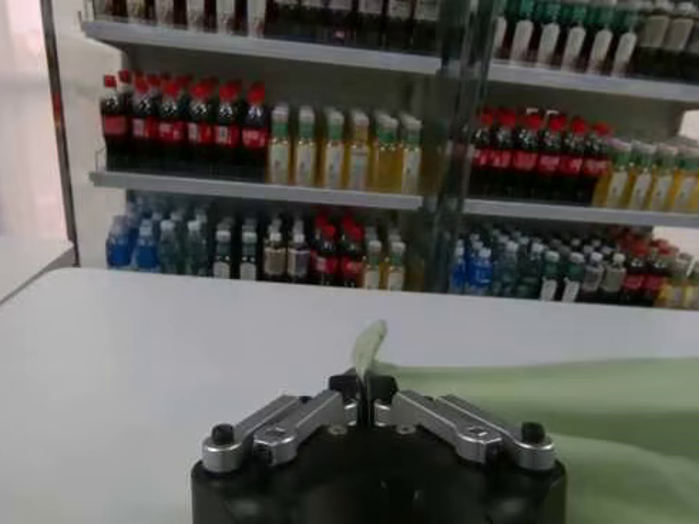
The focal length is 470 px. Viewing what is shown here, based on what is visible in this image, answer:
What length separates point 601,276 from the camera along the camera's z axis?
4.673 feet

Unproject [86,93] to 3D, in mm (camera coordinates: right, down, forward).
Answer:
(-803, -513, 1398)

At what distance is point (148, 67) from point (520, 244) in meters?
1.228

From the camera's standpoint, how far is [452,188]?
1210 mm

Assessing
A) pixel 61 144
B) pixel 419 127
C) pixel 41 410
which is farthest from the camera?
pixel 419 127

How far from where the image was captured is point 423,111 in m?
1.333

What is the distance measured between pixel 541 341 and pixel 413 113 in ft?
3.602

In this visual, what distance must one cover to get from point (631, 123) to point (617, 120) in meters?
0.061

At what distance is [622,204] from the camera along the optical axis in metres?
1.378

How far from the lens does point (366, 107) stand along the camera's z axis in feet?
4.792

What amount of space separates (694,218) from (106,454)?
162.2cm

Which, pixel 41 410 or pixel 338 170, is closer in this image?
pixel 41 410

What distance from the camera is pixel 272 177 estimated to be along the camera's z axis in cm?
124.1

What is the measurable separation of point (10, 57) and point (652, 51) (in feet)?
6.650

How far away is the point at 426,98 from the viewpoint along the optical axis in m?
1.316

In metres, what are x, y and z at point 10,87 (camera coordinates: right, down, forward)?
(-1.200, -0.616, 1.614)

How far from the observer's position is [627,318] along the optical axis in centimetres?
54.6

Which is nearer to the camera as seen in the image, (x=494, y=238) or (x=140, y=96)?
(x=140, y=96)

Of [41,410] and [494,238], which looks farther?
[494,238]

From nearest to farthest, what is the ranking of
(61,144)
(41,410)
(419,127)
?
(41,410)
(61,144)
(419,127)

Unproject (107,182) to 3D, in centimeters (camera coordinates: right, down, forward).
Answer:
(-61.9, -20.2, 117.7)

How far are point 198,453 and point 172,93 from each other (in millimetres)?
1075

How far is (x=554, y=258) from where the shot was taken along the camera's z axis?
1.389 metres
